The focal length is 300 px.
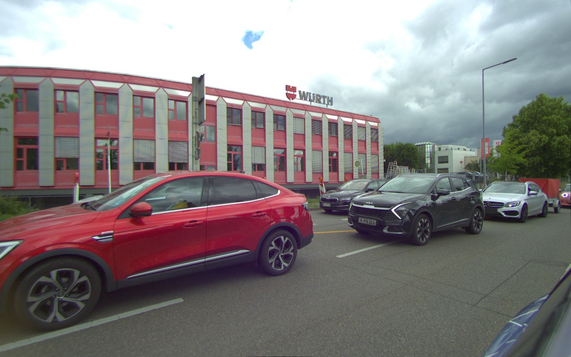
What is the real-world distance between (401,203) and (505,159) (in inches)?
1180

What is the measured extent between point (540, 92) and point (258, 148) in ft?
113

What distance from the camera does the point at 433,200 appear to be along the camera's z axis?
688cm

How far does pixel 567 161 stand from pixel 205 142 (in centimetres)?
3829

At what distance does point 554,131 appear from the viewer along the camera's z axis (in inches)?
1260

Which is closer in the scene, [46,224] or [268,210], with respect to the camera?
[46,224]

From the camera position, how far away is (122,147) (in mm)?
18865

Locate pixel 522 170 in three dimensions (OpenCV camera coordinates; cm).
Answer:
(2864, -57, 3510)

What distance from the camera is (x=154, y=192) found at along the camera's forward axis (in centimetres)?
365

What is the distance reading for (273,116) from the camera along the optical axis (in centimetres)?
2910

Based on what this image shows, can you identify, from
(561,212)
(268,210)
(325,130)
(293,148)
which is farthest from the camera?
(325,130)

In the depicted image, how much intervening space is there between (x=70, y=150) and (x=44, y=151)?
1400mm

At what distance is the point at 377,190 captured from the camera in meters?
7.72

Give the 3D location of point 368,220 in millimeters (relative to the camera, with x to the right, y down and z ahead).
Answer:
(2030, 1013, 6947)

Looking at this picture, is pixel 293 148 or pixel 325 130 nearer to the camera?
pixel 293 148

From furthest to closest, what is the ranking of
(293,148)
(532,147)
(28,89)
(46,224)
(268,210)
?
1. (532,147)
2. (293,148)
3. (28,89)
4. (268,210)
5. (46,224)

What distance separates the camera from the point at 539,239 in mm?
7216

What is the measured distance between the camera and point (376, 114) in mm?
33573

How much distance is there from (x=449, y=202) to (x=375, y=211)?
80.8 inches

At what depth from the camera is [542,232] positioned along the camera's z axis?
8.30 metres

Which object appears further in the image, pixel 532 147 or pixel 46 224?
pixel 532 147

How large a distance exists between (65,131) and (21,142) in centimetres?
267

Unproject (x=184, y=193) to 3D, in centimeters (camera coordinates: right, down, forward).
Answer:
(-138, 25, 419)
